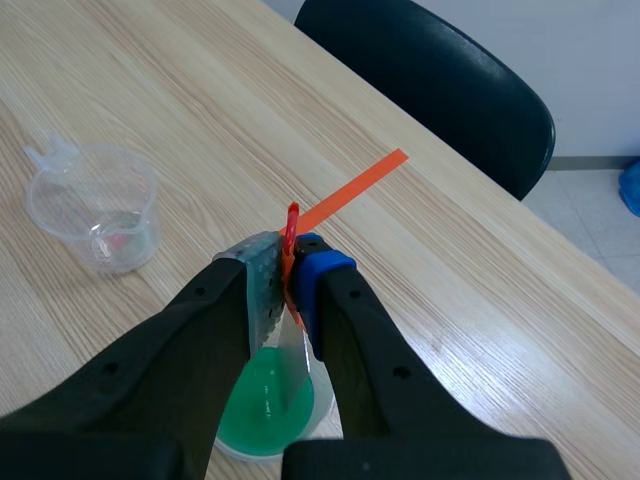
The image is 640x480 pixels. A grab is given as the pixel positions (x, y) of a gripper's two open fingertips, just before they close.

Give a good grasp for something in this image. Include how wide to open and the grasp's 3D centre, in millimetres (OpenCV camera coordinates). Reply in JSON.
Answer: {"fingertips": [[126, 198], [175, 179]], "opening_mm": 45, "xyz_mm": [-157, -44, 351]}

